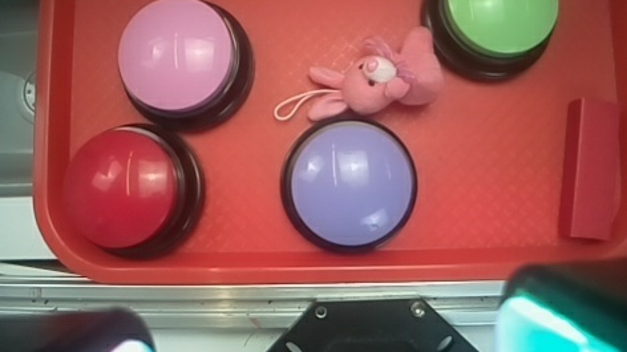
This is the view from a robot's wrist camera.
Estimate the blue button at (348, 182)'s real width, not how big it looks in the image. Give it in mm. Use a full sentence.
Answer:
For the blue button at (348, 182), the width is 82 millimetres.
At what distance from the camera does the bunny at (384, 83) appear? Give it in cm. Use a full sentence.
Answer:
The z-distance from the camera to the bunny at (384, 83) is 26.1 centimetres.
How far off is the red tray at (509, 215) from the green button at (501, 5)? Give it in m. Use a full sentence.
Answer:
The straight-line distance between the green button at (501, 5) and the red tray at (509, 215) is 0.134 metres.
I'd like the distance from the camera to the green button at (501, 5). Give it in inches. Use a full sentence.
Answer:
Measured from the camera, the green button at (501, 5) is 10.3 inches away.
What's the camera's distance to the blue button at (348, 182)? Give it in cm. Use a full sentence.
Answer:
The blue button at (348, 182) is at a depth of 25.7 centimetres.
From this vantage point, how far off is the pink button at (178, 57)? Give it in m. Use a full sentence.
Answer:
The camera sees the pink button at (178, 57) at a depth of 0.263 metres.
